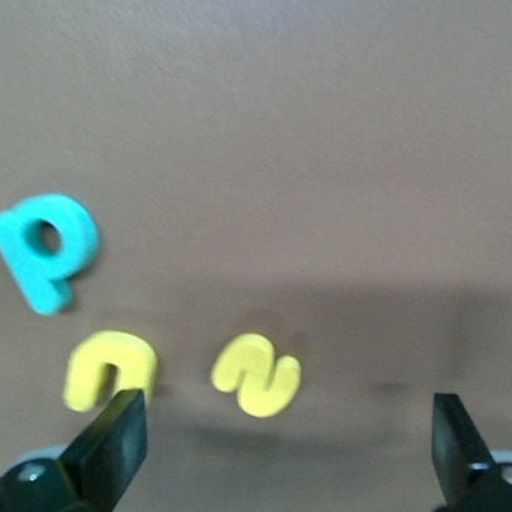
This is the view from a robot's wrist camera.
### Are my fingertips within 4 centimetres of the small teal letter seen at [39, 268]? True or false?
false

